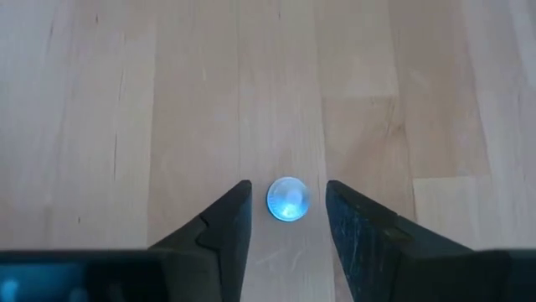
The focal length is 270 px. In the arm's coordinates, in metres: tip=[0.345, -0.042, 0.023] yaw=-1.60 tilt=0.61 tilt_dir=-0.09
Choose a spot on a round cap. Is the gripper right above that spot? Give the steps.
Round cap: at (289, 199)
Spot straight below the gripper: (285, 201)
Offset right in the picture ≈ 0.002 m
Offset up in the picture ≈ 0.001 m
Picture right, in the arm's axes = (cos(yaw), sin(yaw)) = (cos(-1.60), sin(-1.60)) = (-0.029, -1.000)
Picture up, in the arm's axes = (-sin(yaw), cos(yaw)) = (1.000, -0.029)
Move = offset right * picture right + offset up * picture up = 0.002 * (-0.029, -1.000) + 0.001 * (1.000, -0.029) = (0.001, -0.002) m
Target = tip + move = (0.345, -0.042) + (0.001, -0.002) = (0.346, -0.044) m
Length of the move = sqrt(0.001^2 + (-0.002)^2) = 0.002 m
Lined up (within 0.02 m)? 0.002 < 0.02, so yes
